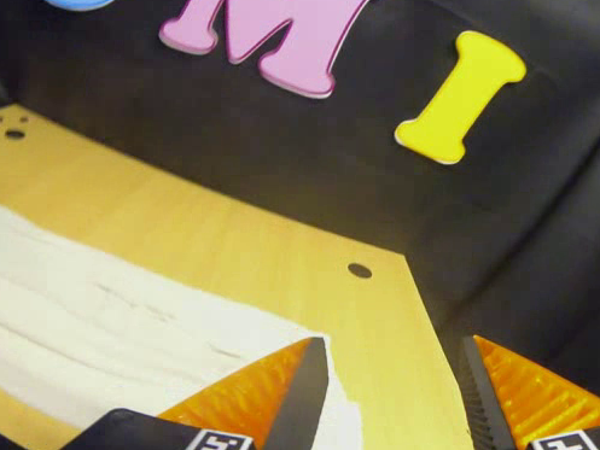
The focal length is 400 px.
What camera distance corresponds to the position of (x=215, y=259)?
68.5 centimetres

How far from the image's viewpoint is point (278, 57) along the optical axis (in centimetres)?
64.1

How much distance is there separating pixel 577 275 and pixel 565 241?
0.327 ft

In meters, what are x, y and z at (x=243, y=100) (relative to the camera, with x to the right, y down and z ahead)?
(-0.118, -0.264, 0.708)

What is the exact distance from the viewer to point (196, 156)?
80.1cm

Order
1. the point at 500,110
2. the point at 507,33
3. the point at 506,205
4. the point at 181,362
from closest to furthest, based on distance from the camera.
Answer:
the point at 181,362
the point at 507,33
the point at 500,110
the point at 506,205

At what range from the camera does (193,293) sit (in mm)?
569

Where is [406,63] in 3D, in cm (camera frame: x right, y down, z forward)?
(19.2, -34.9, 65.6)

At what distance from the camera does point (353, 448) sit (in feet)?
1.30

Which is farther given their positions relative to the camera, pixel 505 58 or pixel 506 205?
pixel 506 205

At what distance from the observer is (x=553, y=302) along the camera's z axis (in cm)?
75.7

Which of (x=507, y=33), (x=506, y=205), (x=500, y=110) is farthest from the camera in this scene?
(x=506, y=205)

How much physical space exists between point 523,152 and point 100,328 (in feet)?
3.00

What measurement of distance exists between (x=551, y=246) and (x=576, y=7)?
0.66 meters

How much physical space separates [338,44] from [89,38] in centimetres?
52.4

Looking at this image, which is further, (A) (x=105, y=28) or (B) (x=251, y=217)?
(B) (x=251, y=217)

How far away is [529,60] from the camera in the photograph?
64.7 centimetres

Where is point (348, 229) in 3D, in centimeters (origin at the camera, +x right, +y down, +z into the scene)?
(11.4, 1.4, 91.9)

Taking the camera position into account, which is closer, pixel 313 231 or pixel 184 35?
pixel 184 35

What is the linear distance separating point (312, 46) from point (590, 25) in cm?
66.3

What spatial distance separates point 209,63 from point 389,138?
0.40m

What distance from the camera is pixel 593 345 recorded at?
668 millimetres

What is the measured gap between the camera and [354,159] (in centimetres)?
78.8
